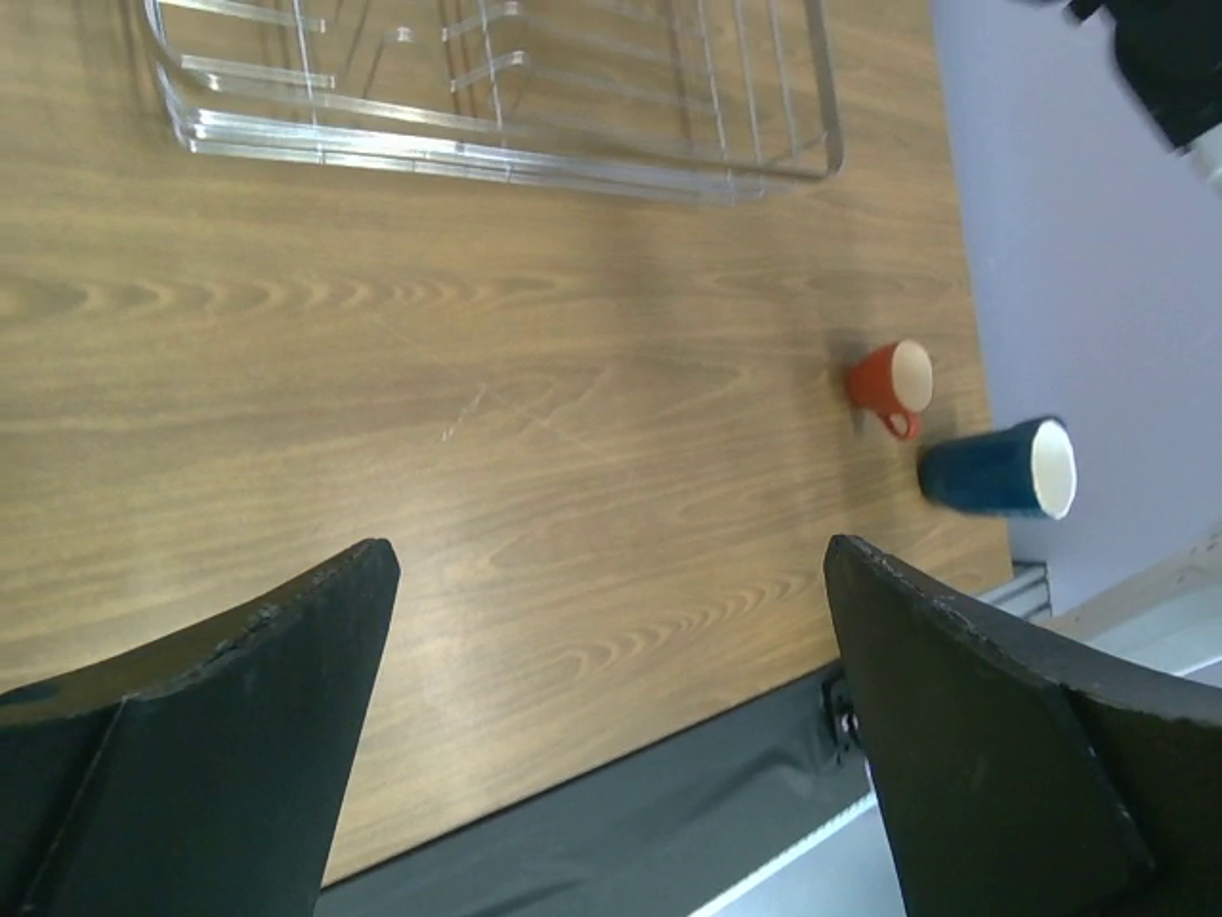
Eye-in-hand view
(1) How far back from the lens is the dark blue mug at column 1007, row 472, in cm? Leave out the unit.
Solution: 64
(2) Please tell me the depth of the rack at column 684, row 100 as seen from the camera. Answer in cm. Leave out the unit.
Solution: 57
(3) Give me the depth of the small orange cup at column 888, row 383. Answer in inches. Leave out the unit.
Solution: 24
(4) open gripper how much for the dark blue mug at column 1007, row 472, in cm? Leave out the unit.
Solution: 7
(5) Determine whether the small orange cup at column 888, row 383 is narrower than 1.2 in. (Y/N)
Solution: N.
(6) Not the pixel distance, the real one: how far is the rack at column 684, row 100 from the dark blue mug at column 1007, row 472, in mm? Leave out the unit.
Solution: 409
